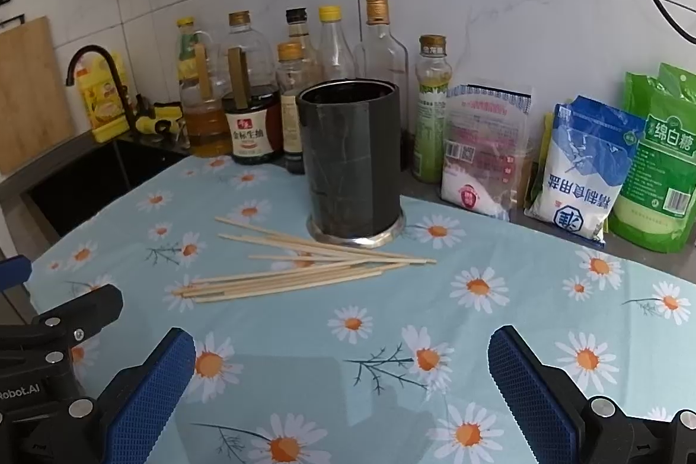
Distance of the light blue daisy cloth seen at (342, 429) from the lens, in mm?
About 239 mm
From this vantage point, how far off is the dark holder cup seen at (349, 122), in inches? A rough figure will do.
About 13 in
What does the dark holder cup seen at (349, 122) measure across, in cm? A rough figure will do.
About 10 cm
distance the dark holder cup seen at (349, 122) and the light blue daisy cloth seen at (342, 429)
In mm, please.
About 261 mm
